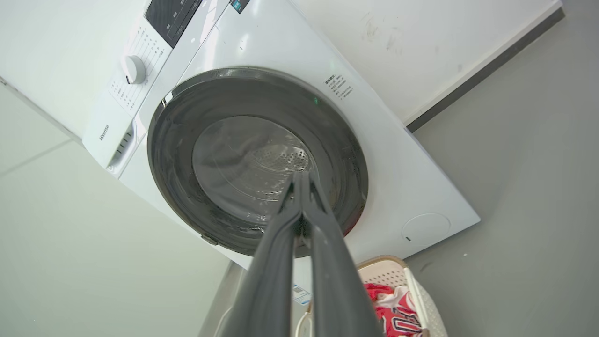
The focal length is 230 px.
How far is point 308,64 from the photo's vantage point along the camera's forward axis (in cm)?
40.1

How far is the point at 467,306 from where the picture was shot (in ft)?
1.541

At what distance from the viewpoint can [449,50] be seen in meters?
0.874

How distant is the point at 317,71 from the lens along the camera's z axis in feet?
1.328

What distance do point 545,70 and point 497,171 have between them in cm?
41.3

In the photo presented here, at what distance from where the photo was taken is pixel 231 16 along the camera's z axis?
1.243ft

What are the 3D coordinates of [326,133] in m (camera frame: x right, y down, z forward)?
(0.052, -0.057, 0.412)

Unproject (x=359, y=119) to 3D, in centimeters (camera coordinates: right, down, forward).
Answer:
(11.8, -8.7, 44.0)

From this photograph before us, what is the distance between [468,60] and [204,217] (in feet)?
3.607

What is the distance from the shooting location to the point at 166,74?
1.455 ft

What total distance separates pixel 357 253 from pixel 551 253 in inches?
15.56

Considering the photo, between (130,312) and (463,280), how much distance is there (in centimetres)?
128.0

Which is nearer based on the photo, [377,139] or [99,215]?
[377,139]

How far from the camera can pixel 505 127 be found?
0.686m

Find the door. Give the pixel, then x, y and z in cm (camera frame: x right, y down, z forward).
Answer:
(178, 140), at (-25.1, -5.3, 48.4)

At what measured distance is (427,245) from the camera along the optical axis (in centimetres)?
59.2

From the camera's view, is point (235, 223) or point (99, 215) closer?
point (235, 223)

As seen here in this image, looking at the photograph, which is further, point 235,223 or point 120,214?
point 120,214
